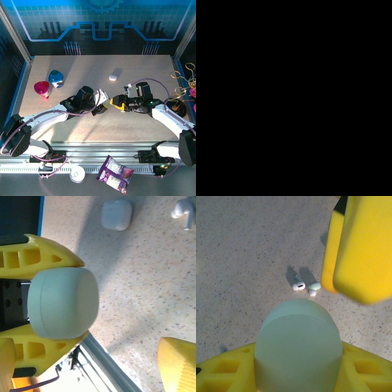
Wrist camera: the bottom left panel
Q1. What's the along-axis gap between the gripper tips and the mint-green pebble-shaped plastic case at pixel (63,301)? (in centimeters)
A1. 2.0

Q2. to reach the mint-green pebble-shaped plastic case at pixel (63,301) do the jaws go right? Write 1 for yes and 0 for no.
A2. 0

